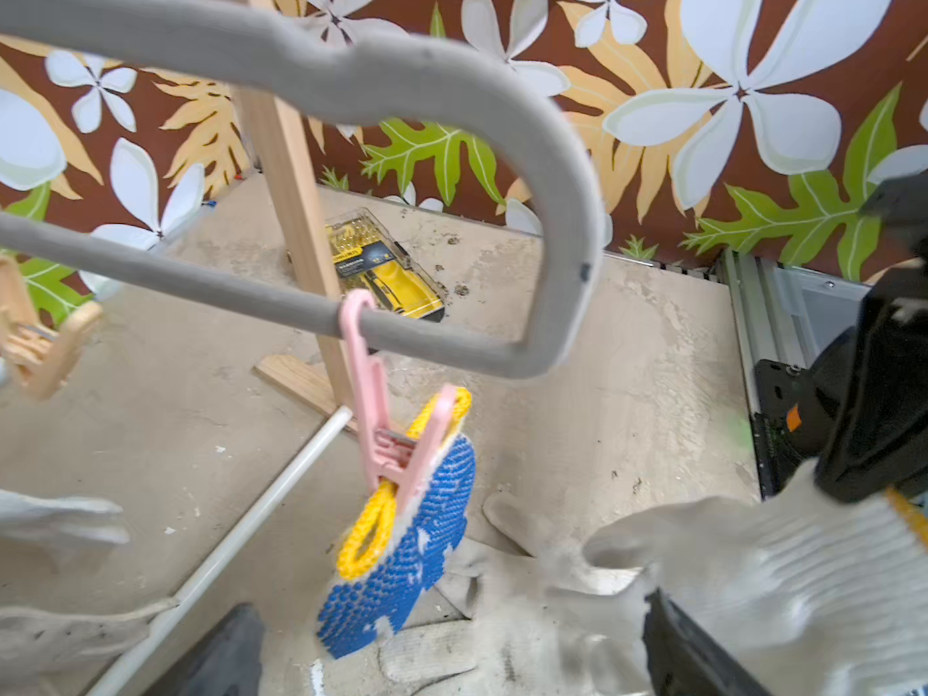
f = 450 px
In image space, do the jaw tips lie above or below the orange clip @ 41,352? below
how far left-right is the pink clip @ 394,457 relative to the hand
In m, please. 0.021 m to the left
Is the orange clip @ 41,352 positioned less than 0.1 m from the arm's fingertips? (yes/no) no
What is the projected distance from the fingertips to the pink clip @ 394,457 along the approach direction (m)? 0.054 m
